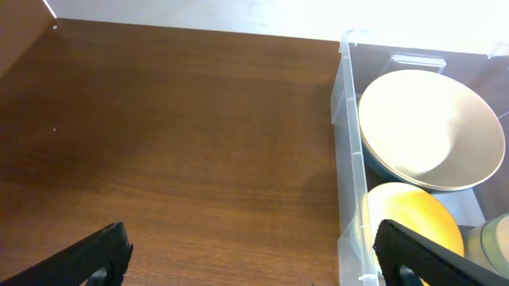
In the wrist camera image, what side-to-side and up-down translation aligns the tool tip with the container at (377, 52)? 194 mm to the right and 22 mm up, then it's aligned.
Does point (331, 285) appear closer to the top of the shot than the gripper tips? No.
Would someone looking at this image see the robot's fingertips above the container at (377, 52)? No.
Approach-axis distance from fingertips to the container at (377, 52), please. Approximately 361 mm.
